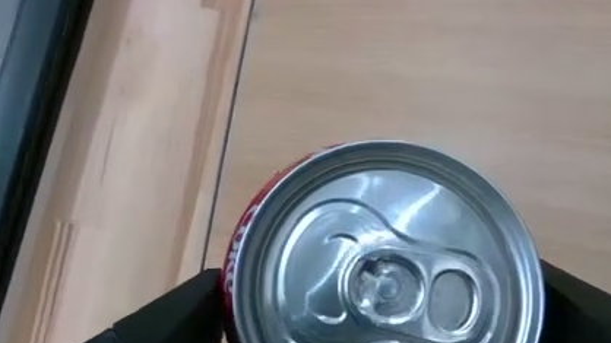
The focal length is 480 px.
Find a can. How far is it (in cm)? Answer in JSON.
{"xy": [382, 285], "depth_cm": 8.8}
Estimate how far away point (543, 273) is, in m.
0.090
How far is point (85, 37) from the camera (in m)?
0.301
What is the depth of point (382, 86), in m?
0.228
